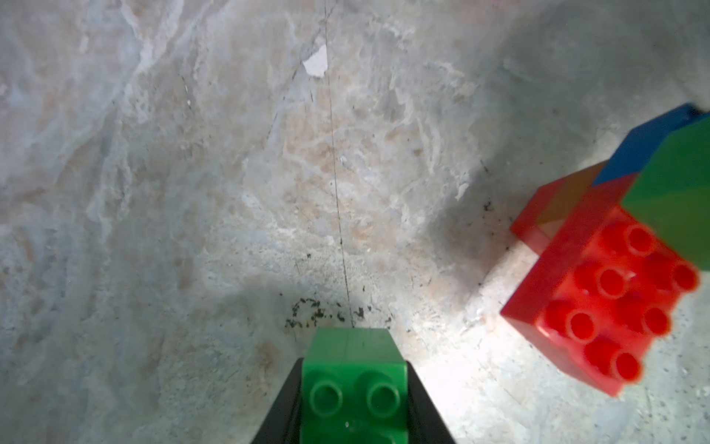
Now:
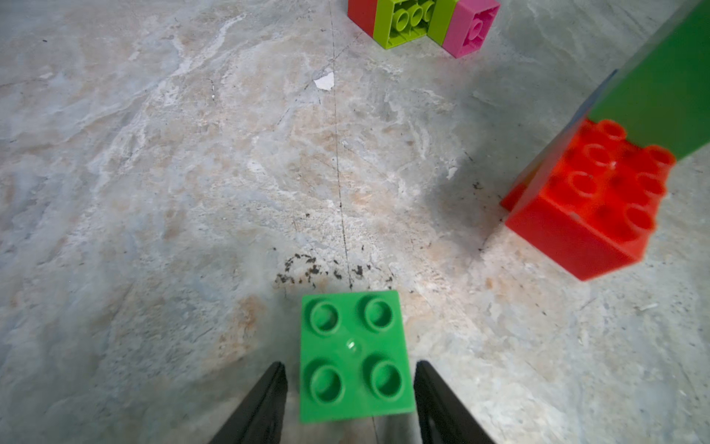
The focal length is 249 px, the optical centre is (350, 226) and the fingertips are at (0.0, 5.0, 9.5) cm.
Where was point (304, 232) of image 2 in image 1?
[307, 275]
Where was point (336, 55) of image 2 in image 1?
[328, 11]
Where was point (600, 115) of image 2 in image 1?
[633, 209]
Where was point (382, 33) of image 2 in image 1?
out of view
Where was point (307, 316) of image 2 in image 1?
[308, 397]
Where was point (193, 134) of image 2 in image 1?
[179, 162]
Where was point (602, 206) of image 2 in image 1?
[600, 337]
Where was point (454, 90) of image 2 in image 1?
[480, 59]
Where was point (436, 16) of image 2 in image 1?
out of view
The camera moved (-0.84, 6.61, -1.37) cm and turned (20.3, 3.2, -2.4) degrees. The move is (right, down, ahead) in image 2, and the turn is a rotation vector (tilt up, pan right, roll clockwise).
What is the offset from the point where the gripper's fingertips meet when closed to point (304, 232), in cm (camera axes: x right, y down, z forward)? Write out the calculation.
In image 1: (307, 275)
Lens distortion: small
Without the rotation = (307, 275) rotated by (-20.3, -3.2, 2.4) degrees = (280, 377)
Disparity in y = 377 - 232 = 145 px
Pixels from centre = 377 - 226 = 151 px
Depth = (focal length · move down - pixels from centre · move ahead) / disparity = (249 · 6.61 - 151 · (-1.37)) / 145 = (1645.89 - (-206.87)) / 145 = 1852.76 / 145 = 12.8 cm
Right of the camera = (x - centre x) · depth / focal length = (304 - 350) · 12.8 / 249 = -2.4 cm
Down from the camera = (y - centre y) · depth / focal length = (232 - 226) · 12.8 / 249 = 0.3 cm
From the fingertips = (right, down, depth) - fingertips = (-2.4, 0.3, 12.8) - (0.0, 5.0, 9.5) = (-2.4, -4.7, 3.3) cm
Would the fingertips close on that exact spot? no
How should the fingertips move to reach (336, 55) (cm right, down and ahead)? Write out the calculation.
In image 1: (328, 11)
Lens distortion: small
Without the rotation = (328, 11) rotated by (-20.3, -3.2, 2.4) degrees = (325, 131)
Disparity in y = 131 - 55 = 76 px
Pixels from centre = 131 - 226 = -95 px
Depth = (focal length · move down - pixels from centre · move ahead) / disparity = (249 · 6.61 - (-95) · (-1.37)) / 76 = (1645.89 - 130.15) / 76 = 1515.74 / 76 = 19.9 cm
Right of the camera ≈ -1.1 cm
Down from the camera ≈ -12.8 cm
From the fingertips = (right, down, depth) - fingertips = (-1.1, -12.8, 19.9) - (0.0, 5.0, 9.5) = (-1.1, -17.8, 10.4) cm
Would the fingertips close on that exact spot? no
